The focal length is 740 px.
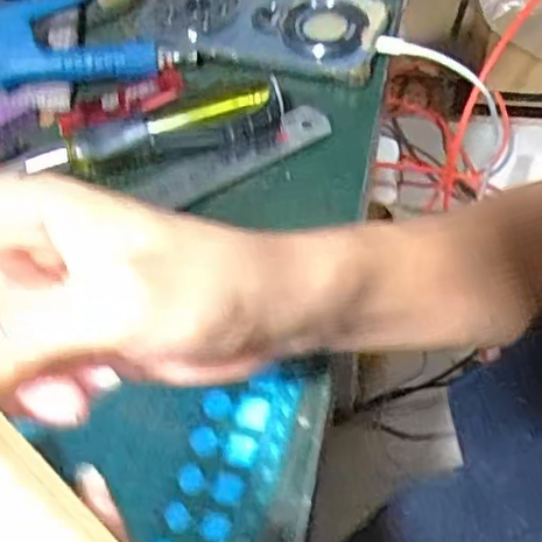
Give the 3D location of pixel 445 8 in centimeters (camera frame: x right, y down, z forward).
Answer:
(36.6, -54.9, 149.8)

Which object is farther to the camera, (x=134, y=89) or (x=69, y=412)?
(x=134, y=89)

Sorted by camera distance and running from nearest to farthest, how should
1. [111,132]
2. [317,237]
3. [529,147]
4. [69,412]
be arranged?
[69,412] → [317,237] → [111,132] → [529,147]

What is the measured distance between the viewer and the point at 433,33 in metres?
1.571

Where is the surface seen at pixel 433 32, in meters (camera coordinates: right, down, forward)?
(0.354, -0.522, 1.568)

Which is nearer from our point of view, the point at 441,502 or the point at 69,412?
the point at 69,412

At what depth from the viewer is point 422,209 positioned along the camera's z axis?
1.329m

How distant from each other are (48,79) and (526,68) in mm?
908

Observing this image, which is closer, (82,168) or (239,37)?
(82,168)

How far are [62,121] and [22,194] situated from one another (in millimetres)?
256

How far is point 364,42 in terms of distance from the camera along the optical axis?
18.51 inches

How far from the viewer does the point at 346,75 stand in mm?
455

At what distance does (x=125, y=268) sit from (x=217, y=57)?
30.9 cm

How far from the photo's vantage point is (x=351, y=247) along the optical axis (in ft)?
0.848

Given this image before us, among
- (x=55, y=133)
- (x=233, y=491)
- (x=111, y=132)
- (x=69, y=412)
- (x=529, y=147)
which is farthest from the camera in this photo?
(x=529, y=147)

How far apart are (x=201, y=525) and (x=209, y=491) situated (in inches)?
0.55

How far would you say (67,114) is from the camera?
461mm

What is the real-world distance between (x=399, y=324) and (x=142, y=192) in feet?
0.621

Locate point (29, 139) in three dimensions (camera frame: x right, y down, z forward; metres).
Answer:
(-0.149, -0.082, 0.457)

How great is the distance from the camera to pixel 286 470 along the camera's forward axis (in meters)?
0.327

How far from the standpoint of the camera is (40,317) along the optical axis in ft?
0.628

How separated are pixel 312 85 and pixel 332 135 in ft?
0.148

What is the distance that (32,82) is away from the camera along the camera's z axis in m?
0.463
